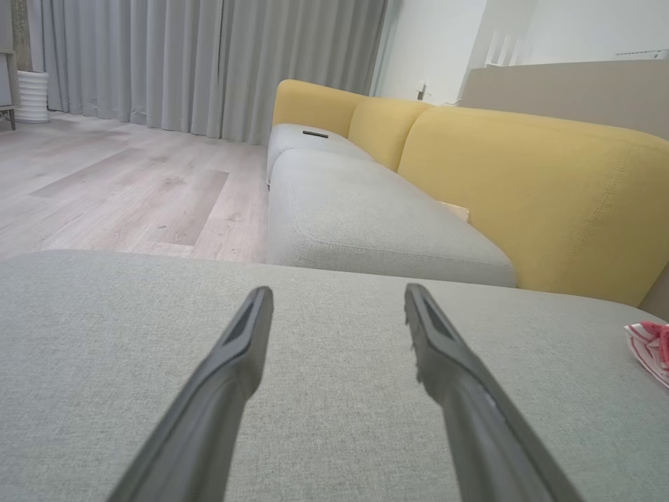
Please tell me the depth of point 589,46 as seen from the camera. 1388 mm
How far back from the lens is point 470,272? 753 mm
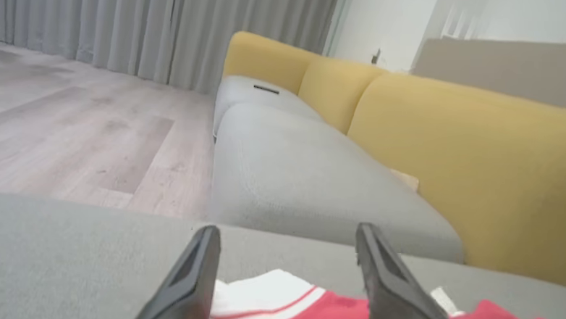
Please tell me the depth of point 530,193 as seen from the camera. 743 mm
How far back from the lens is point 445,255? 779 mm
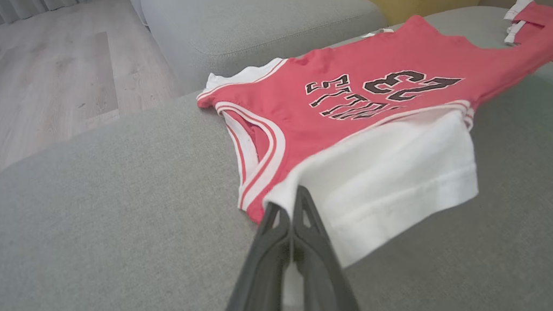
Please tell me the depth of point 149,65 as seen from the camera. 1427 mm
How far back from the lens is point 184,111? 372 mm
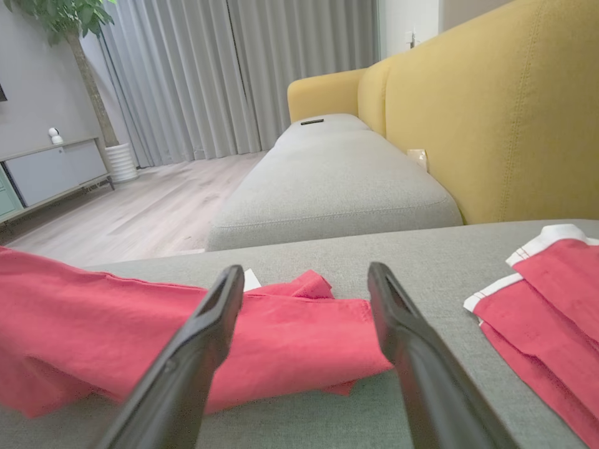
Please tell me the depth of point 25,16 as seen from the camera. 2614 mm
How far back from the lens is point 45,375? 177 mm
